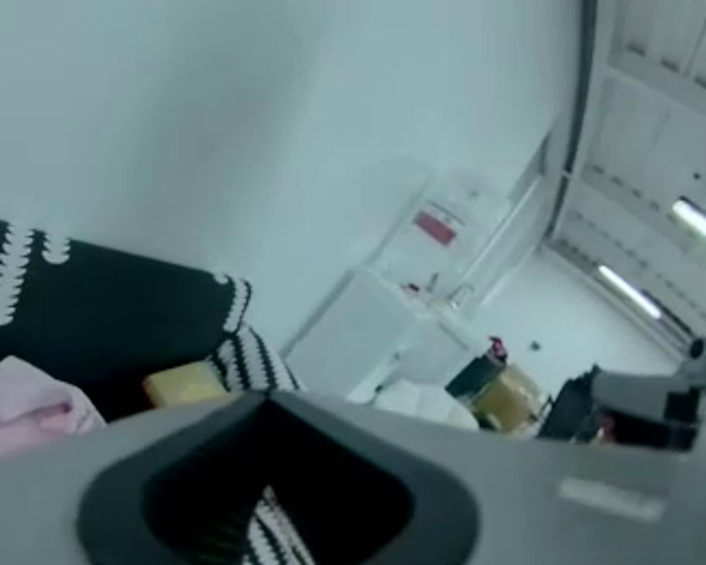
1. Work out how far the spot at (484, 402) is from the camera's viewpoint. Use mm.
Somewhere near 3988 millimeters.
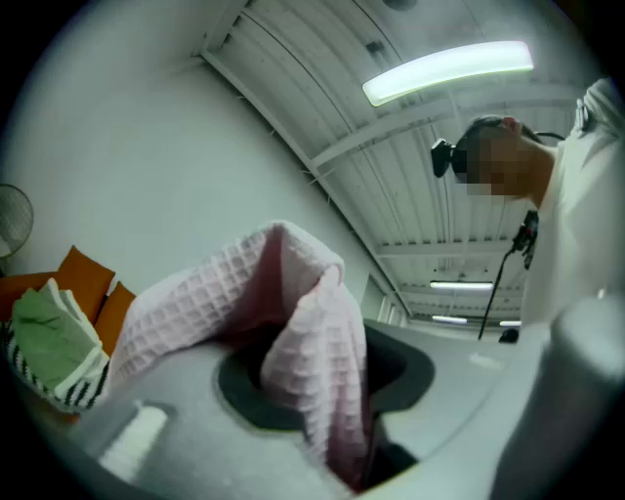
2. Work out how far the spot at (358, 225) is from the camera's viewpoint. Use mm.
Somewhere near 2184 millimeters.
